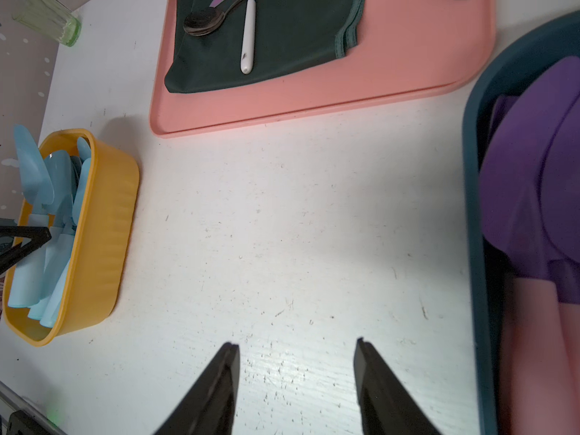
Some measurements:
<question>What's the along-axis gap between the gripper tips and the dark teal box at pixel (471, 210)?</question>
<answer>4.7 centimetres.</answer>
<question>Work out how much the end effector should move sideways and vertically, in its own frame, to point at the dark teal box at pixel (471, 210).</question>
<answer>8.7 centimetres to the right; 3.6 centimetres up.</answer>
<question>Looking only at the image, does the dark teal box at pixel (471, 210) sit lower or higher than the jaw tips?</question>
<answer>Higher.</answer>
